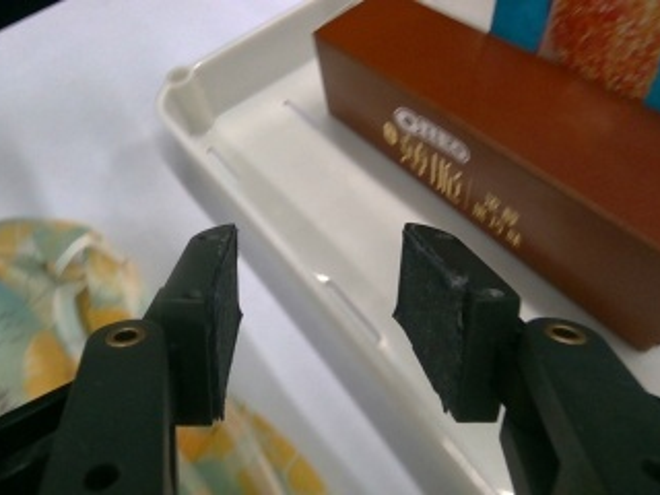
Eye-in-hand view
What distance is the spot at pixel (40,421) from the camera at? Roughly is fine. around 60 mm
Tell me the distance from the viewpoint to the brown Oreo box at (541,196). Roughly is fine. around 161 mm
which is nearer, the spot at pixel (361,93) or the spot at pixel (5,133) the spot at pixel (361,93)
Let me know the depth of the spot at pixel (524,425). Roughly is fine. around 71 mm
Please report the distance between the lens and the spot at pixel (283,223). Roughly is fine. around 224 mm
